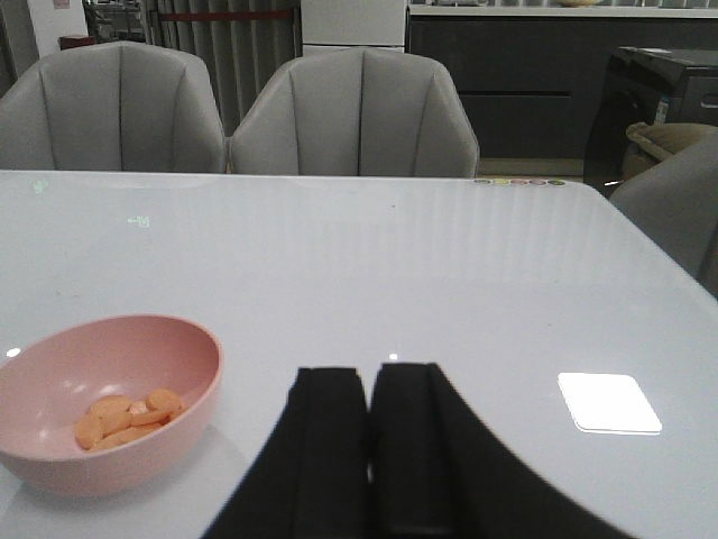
the spot at pixel (376, 84) z distance from camera: 43.7 inches
camera distance the spot at pixel (567, 341) minus the spot at pixel (157, 391): 3.5 inches
the spot at pixel (320, 108) range from camera: 43.7 inches
closer: the spot at pixel (360, 365) or the spot at pixel (305, 124): the spot at pixel (360, 365)
